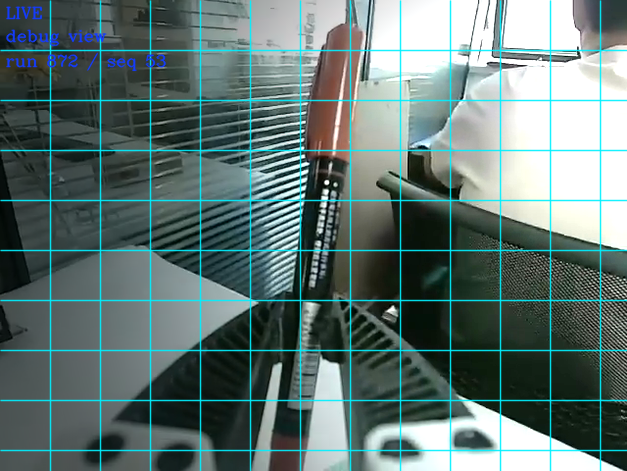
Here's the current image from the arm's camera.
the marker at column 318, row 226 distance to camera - 138 mm
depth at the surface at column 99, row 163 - 730 mm
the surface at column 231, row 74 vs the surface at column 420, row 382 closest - the surface at column 420, row 382
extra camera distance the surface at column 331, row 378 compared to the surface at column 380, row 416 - 379 mm
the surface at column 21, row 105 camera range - 621 mm
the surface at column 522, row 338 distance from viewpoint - 599 mm
